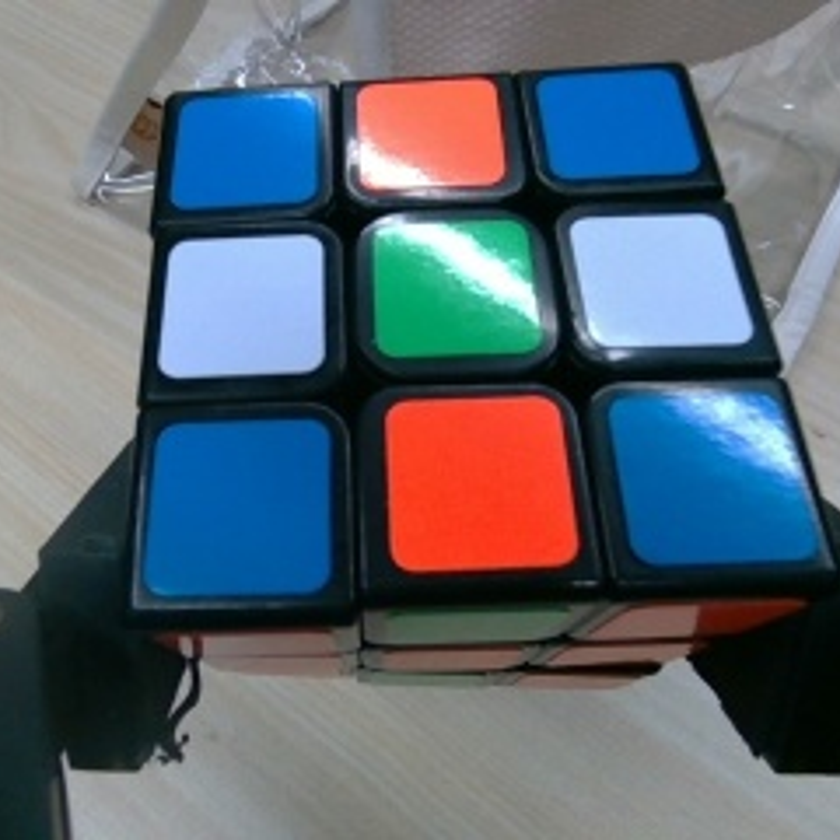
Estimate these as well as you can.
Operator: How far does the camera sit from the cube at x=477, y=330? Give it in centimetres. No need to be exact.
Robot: About 7 centimetres
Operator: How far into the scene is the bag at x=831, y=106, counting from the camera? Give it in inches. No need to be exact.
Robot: About 13 inches
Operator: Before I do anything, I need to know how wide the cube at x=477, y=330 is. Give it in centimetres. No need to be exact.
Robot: About 2 centimetres
